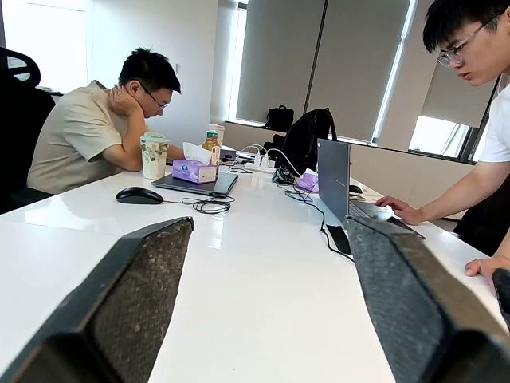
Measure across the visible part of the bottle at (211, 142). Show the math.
Real size ≈ 12.7 cm
Endpoints: (211, 131), (211, 164)
Size in the image = 164 - 131 = 33 px
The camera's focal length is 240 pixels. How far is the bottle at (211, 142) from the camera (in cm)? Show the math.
Distance = focal length × real size / size in the image = 240 × 12.7 / 33 = 92.4 cm
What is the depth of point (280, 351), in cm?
28.4
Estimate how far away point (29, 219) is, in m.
0.45
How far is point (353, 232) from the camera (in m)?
0.09
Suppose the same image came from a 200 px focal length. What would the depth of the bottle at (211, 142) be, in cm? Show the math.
Distance = focal length × real size / size in the image = 200 × 12.7 / 33 = 77.0 cm
